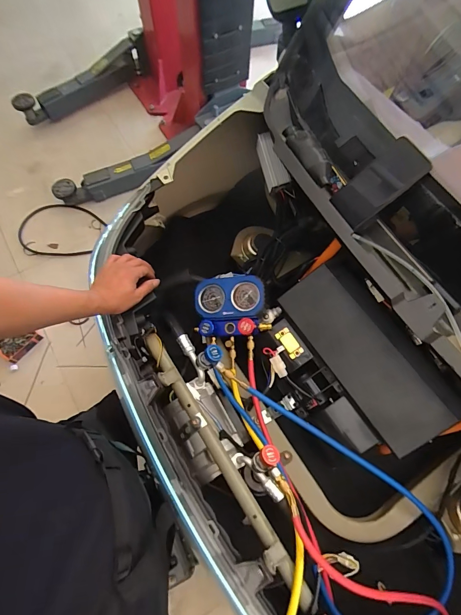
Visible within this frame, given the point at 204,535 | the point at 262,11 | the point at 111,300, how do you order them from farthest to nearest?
the point at 262,11 > the point at 111,300 > the point at 204,535

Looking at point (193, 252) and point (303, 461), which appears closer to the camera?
point (303, 461)

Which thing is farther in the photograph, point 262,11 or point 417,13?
point 262,11

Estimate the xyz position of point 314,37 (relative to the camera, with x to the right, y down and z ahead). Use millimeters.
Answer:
(162, -521, 650)

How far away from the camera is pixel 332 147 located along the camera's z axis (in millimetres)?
658

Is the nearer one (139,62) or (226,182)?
(226,182)

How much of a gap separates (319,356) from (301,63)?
0.599 m

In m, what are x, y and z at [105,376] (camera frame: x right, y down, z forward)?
(-0.545, 0.298, 1.466)

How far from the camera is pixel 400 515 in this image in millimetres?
635

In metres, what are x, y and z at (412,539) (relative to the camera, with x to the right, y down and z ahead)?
(0.332, 0.423, 0.614)

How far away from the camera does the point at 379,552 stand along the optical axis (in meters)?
0.662

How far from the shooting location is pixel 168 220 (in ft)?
3.206

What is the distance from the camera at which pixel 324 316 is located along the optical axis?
0.671 metres

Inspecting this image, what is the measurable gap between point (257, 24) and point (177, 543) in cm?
286.4

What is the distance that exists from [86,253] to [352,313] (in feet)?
4.545

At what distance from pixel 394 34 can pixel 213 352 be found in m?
0.872

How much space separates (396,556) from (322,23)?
1052mm

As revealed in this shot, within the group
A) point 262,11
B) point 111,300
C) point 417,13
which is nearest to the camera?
point 111,300

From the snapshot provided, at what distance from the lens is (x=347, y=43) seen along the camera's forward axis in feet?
2.419

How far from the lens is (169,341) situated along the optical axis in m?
0.783

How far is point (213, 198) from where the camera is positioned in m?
1.067

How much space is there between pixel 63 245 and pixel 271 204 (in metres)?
1.153

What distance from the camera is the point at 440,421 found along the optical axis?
57.7 centimetres
